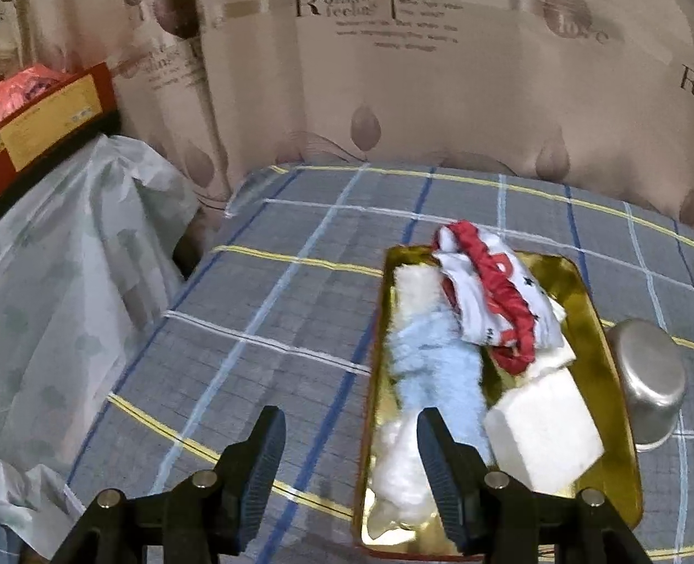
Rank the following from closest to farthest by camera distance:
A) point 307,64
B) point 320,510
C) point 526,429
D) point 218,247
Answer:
point 526,429 < point 320,510 < point 218,247 < point 307,64

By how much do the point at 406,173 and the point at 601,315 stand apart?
32.6 cm

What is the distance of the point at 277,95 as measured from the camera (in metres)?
0.464

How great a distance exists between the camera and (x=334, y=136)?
0.517m

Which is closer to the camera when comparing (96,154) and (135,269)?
(96,154)

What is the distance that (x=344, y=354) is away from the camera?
0.269m

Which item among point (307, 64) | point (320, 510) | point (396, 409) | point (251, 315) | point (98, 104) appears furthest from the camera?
point (98, 104)

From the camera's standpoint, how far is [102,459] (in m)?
0.206

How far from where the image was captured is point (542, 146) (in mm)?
398

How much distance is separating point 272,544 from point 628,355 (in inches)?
11.36

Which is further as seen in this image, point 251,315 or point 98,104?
point 98,104

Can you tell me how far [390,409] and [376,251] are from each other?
18.0 cm

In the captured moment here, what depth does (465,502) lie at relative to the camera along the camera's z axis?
0.064 m

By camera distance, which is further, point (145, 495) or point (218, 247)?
point (218, 247)

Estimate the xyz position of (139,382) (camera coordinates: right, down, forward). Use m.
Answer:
(-0.194, 0.088, 0.262)

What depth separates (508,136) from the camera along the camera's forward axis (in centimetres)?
41.1

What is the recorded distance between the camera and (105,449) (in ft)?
0.697

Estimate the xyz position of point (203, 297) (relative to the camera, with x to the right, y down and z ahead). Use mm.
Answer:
(-152, 13, 334)

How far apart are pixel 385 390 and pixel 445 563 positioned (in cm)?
13.0

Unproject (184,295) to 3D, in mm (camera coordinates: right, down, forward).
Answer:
(-178, 11, 341)

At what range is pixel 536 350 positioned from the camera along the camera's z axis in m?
0.211

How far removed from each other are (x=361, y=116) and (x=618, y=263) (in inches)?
16.15

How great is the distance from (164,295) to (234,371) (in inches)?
22.80
